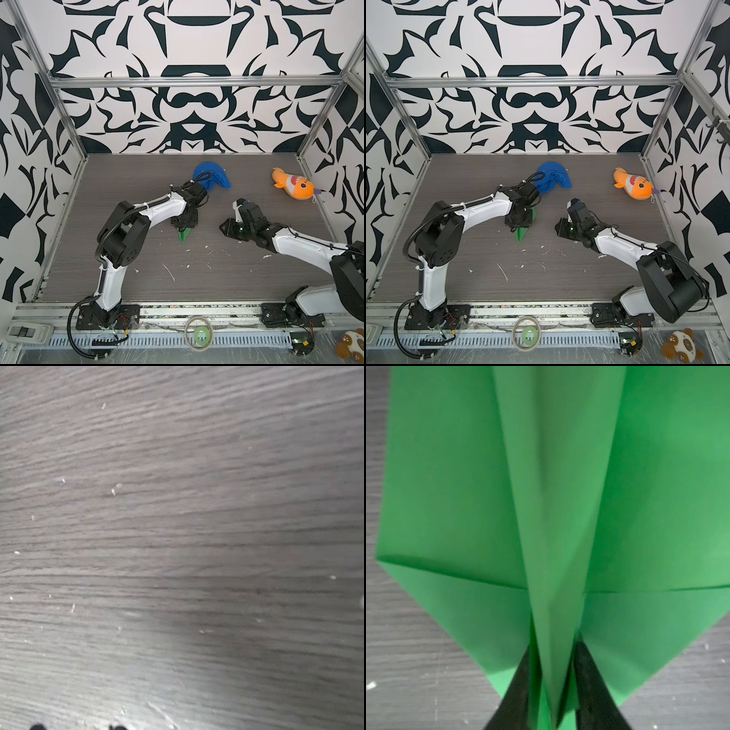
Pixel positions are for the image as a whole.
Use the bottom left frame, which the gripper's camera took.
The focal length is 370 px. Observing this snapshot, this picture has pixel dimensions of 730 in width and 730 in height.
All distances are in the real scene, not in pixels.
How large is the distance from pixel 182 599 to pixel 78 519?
1.96 inches

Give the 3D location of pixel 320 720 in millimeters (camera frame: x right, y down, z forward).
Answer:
(36, 45, 119)

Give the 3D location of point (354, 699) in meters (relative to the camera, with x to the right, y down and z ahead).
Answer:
(0.044, 0.038, 0.117)

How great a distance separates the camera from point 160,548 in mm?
132

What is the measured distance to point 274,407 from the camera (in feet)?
0.397

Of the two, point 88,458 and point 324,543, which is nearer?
point 324,543

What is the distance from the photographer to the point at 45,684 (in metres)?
0.147

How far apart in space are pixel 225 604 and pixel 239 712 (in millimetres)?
31

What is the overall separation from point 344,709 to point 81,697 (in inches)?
3.40

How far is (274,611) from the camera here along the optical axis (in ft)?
0.400

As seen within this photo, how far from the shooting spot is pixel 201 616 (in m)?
0.128

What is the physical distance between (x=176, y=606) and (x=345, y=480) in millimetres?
60

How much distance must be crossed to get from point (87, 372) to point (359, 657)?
4.96 inches

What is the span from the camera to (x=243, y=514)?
0.407 feet

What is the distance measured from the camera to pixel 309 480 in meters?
0.119

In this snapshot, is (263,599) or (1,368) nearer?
(263,599)

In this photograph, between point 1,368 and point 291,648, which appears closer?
point 291,648

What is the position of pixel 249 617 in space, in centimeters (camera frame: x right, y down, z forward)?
(1.8, 2.0, 12.4)

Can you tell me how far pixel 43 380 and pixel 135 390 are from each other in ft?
0.149

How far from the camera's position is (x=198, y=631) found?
0.421 feet

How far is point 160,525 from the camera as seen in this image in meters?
0.132
